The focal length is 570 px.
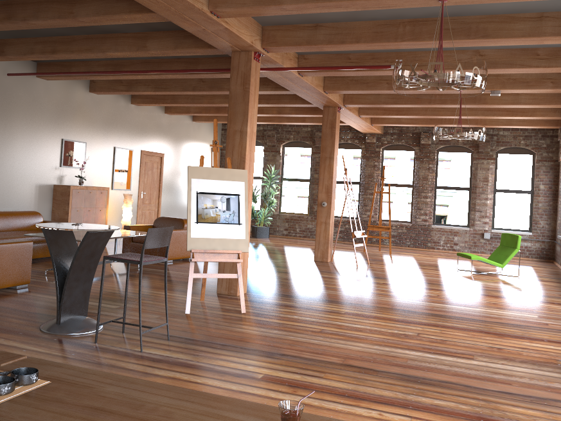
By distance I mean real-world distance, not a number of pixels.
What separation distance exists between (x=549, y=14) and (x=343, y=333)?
12.9 ft

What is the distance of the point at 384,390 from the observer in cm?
406

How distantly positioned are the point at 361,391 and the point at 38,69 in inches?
340

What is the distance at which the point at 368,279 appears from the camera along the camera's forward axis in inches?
369

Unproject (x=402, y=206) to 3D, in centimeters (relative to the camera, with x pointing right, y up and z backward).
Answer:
(336, 11, -1574)

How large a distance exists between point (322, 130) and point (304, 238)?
5.73 metres

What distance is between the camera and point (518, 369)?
4.79 m

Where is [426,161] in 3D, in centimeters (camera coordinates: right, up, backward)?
(392, 134, -1535)

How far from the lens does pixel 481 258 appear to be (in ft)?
35.3

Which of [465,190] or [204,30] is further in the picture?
[465,190]

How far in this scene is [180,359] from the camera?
14.6 ft

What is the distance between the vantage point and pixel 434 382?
430cm

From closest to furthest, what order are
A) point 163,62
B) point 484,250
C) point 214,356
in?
1. point 214,356
2. point 163,62
3. point 484,250

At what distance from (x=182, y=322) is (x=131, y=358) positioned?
1275 millimetres

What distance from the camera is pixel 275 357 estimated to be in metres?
4.66

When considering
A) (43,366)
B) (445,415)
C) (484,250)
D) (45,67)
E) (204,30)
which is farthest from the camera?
(484,250)

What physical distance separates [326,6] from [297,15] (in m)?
1.26

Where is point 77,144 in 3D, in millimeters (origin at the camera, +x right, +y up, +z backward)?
(-4044, 1305, -11205)

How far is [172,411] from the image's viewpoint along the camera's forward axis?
2.02 metres

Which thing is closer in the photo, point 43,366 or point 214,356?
point 43,366

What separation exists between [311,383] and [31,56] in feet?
22.2

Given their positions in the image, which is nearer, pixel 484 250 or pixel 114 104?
pixel 114 104

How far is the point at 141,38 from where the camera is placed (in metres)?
7.60
